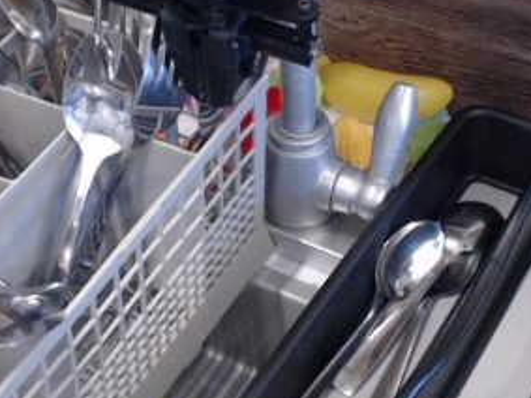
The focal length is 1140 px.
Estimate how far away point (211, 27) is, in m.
0.480
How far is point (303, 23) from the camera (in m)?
0.458
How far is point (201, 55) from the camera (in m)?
0.514
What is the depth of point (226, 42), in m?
0.474
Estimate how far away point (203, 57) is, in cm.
51.7
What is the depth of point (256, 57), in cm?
51.2
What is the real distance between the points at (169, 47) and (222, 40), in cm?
3.2
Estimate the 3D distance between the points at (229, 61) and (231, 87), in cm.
1.9
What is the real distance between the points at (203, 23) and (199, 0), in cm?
2.3
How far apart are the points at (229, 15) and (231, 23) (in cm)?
0.3
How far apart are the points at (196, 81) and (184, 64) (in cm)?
1.9
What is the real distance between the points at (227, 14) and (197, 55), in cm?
4.1
